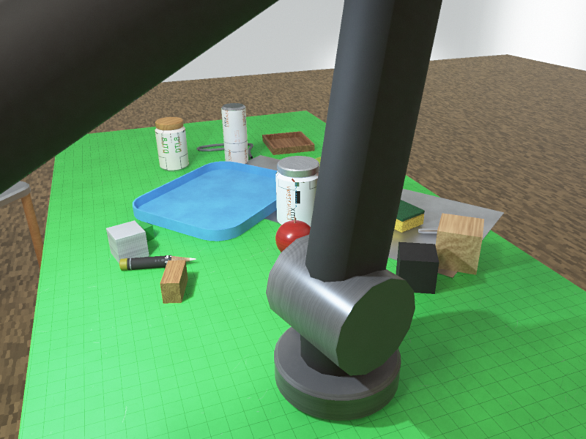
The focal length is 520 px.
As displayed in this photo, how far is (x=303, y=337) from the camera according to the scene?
1.779 feet

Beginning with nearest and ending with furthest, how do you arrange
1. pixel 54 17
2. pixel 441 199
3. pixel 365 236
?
pixel 54 17 < pixel 365 236 < pixel 441 199

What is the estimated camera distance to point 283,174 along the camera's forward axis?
859 millimetres

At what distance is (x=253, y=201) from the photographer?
99.8 centimetres

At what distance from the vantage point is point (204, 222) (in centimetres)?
91.9

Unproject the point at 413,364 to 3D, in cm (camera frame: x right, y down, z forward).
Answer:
(13.9, 16.7, 59.8)

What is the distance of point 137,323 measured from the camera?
0.67 m

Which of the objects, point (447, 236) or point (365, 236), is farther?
point (447, 236)

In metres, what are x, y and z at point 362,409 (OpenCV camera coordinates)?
(0.069, 0.190, 0.518)

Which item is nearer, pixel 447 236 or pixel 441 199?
pixel 447 236

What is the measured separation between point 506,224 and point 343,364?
2.04 metres

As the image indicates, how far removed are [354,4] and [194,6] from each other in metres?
0.17

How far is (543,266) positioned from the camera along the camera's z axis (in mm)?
784

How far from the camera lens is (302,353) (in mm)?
554

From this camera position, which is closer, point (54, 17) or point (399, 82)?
point (54, 17)

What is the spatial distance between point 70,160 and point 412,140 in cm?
99.8

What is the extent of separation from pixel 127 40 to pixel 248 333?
444 mm

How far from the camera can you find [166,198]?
1015 mm

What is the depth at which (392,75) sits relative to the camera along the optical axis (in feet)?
1.38

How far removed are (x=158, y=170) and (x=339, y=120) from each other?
0.80 m

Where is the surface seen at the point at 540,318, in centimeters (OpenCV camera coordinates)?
(32.1, 12.8, 67.1)

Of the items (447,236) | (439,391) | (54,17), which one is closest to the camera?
(54,17)

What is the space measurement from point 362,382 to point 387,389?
1.11 inches
